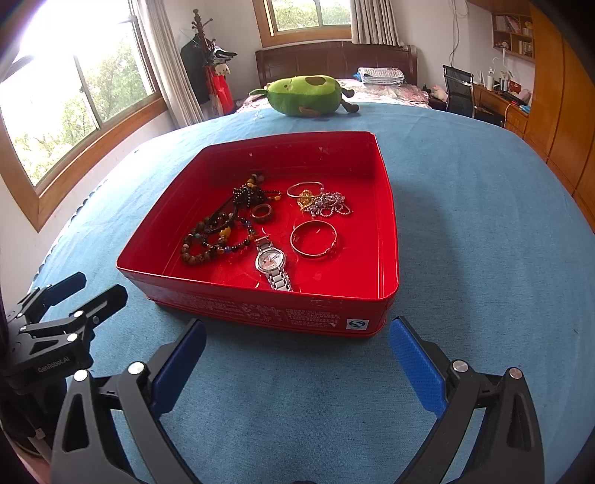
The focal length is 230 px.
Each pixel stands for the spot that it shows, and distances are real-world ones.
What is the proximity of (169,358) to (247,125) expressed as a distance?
0.580 metres

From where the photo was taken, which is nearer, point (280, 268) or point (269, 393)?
point (269, 393)

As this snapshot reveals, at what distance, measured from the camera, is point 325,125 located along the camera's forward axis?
1.417ft

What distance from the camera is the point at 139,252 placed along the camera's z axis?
0.207 meters

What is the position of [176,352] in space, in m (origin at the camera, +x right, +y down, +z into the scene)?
(-0.047, 0.039, 0.075)

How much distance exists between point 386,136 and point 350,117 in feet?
0.423

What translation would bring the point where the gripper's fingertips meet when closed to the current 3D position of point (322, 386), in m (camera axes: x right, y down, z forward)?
(0.019, 0.064, 0.024)

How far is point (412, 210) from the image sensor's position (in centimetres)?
24.6

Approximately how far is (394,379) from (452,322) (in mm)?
74

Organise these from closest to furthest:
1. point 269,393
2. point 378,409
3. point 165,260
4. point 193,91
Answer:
1. point 378,409
2. point 269,393
3. point 165,260
4. point 193,91

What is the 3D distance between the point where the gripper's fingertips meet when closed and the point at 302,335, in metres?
0.061

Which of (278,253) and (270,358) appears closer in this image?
(270,358)

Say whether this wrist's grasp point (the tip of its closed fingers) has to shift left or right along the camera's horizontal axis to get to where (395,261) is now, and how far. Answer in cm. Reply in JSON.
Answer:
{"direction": "right", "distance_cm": 5.9}

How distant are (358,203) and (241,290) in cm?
18.9

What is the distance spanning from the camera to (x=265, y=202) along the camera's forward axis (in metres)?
0.293

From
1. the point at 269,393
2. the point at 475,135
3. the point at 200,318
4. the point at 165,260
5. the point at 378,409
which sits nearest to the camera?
the point at 378,409

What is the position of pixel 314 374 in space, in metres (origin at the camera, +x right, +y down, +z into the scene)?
(0.013, 0.093, 0.160)

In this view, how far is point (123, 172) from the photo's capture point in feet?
1.773

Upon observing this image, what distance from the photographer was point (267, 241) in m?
0.241

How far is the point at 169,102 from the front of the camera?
1.406 metres

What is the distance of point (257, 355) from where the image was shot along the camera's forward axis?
0.576 feet

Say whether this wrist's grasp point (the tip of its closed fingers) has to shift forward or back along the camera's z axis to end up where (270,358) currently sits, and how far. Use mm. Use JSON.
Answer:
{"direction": "forward", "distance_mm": 43}

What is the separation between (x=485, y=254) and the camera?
0.193 metres

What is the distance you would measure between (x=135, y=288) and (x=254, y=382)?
198 millimetres

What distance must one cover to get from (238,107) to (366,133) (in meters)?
2.331

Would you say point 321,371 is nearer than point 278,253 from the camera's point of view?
Yes

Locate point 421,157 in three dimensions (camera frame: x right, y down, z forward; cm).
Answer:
(20.5, -16.0, 31.5)
